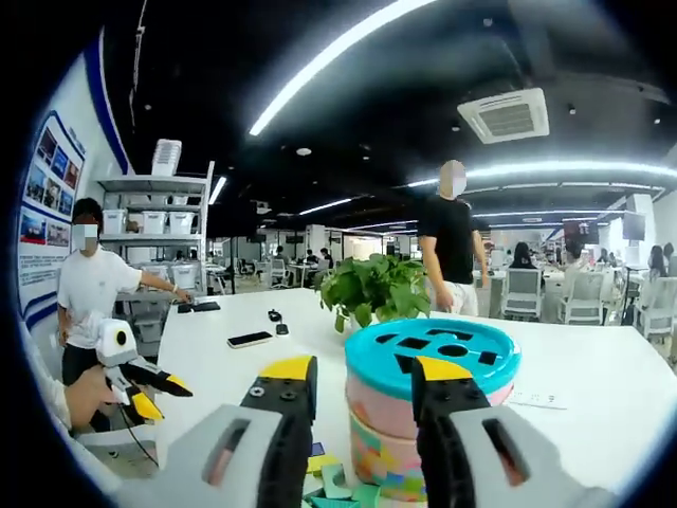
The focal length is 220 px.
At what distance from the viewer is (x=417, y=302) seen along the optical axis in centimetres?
58.5

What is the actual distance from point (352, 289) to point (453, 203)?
1102 millimetres

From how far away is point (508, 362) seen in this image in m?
0.155

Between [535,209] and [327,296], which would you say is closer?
[327,296]

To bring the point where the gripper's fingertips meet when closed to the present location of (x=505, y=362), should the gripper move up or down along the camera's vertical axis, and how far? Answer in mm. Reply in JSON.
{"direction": "down", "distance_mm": 41}

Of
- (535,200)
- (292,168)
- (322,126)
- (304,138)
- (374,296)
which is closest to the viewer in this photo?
(374,296)

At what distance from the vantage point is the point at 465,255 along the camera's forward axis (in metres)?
1.353

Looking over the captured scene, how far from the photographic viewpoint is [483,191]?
176.36 inches

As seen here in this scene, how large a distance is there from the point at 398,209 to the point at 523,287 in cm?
381.6

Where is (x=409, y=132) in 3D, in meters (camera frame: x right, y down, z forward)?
(0.717, -1.676, 2.572)

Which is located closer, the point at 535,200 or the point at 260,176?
the point at 260,176

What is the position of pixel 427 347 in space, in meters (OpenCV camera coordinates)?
(0.083, 0.104, 0.234)

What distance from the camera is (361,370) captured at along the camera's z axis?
18.2 cm

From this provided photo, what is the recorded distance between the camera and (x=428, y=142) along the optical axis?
108.33 inches

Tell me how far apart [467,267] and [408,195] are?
12.937 feet

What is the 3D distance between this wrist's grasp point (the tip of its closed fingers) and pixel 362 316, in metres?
0.449

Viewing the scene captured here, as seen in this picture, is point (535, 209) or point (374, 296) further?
point (535, 209)

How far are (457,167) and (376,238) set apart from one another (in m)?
4.436

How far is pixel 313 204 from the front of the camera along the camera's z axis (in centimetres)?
564.3

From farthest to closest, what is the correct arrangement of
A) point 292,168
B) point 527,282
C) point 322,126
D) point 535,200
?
point 535,200
point 292,168
point 322,126
point 527,282

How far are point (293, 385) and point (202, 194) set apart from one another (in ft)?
9.113

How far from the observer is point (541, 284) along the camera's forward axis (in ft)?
6.154

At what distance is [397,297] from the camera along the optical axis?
1.860 feet

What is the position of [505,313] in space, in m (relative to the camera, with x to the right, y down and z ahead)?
(1.787, 0.666, 2.177)

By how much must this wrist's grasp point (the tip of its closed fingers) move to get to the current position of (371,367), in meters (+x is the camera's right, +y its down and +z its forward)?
(0.003, 0.044, 0.057)

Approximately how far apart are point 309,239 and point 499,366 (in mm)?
5967

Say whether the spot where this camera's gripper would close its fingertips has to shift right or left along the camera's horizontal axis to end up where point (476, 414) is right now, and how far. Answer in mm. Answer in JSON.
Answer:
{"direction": "right", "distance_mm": 29}
